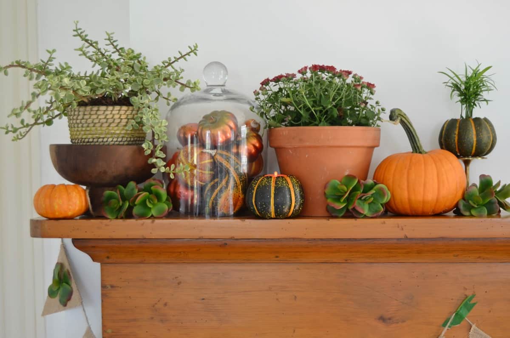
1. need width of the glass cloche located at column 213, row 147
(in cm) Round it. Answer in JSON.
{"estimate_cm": 18}
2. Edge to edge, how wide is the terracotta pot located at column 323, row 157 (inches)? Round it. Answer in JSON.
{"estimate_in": 7}
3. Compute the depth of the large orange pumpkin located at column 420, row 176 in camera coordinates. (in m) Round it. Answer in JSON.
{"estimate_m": 1.23}
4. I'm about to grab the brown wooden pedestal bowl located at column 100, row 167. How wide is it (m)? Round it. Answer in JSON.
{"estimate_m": 0.17}
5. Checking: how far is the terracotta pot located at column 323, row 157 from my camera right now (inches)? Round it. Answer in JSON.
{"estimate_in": 49}
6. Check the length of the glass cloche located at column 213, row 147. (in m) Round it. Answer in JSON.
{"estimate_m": 0.28}
